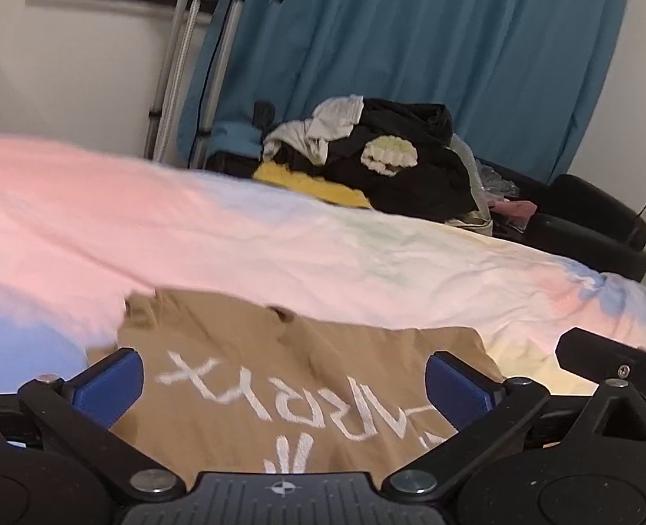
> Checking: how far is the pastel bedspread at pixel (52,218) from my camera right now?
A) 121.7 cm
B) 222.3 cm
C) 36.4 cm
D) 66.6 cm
C) 36.4 cm
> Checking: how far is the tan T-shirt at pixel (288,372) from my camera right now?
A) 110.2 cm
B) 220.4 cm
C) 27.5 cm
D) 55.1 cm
C) 27.5 cm
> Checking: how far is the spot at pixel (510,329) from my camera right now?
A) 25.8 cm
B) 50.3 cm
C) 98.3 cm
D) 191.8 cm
B) 50.3 cm
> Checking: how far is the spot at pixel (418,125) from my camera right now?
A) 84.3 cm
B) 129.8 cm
B) 129.8 cm
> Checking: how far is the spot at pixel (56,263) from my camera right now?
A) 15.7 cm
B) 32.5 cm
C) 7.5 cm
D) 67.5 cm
B) 32.5 cm
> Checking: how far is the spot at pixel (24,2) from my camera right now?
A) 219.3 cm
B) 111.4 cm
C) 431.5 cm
B) 111.4 cm
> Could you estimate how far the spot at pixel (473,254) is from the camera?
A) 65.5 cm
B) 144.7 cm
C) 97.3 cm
A) 65.5 cm
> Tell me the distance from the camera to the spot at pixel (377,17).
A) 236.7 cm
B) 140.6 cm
B) 140.6 cm
